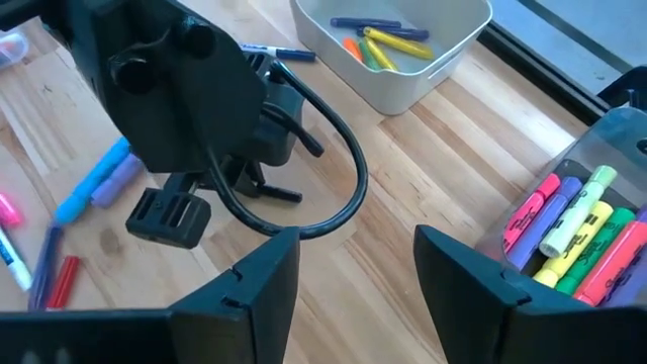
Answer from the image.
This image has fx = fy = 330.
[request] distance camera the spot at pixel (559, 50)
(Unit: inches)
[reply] 60.1 inches.
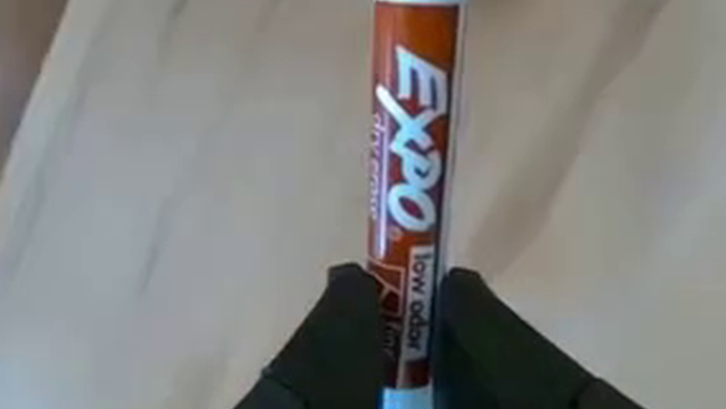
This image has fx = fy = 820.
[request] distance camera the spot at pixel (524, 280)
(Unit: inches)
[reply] 6.9 inches.
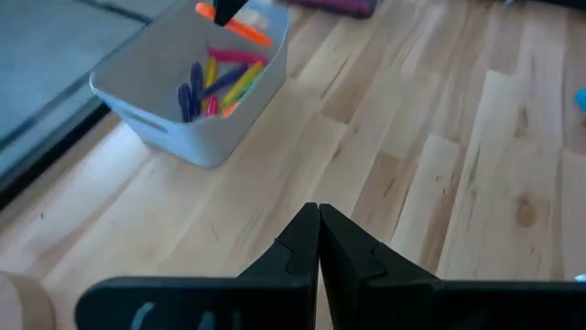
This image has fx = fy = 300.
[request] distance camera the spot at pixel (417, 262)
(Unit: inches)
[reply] 10.4 inches.
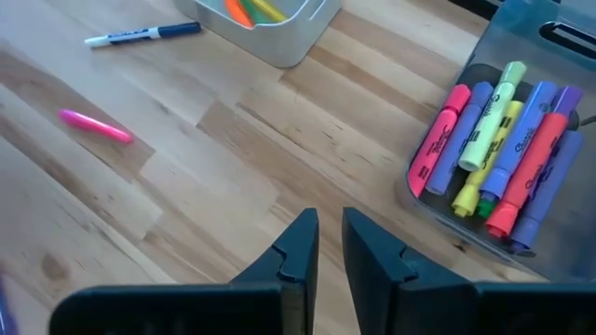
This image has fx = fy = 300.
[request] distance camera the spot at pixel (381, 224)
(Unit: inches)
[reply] 11.2 inches.
